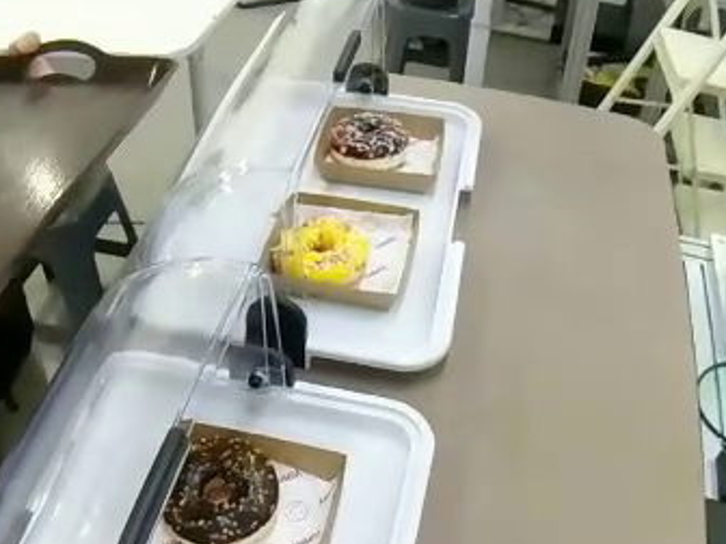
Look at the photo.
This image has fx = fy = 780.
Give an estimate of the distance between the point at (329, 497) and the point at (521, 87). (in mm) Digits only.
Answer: 2521
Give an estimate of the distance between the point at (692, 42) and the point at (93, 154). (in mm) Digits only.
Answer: 1665
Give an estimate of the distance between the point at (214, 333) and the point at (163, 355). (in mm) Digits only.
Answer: 35
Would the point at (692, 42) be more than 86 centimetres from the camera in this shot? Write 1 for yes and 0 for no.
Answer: 1
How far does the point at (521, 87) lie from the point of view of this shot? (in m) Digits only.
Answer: 2.875
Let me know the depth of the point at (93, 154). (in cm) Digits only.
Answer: 63.0
